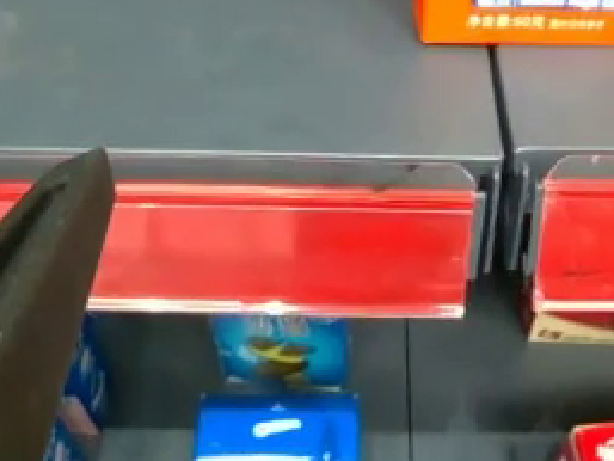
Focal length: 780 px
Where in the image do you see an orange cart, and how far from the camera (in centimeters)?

I can't find the orange cart in this picture.

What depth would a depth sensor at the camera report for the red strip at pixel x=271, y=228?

Roughly 20.9 centimetres

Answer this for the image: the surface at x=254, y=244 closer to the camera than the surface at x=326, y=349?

Yes

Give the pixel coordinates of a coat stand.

No coat stand in view, so I can't say.

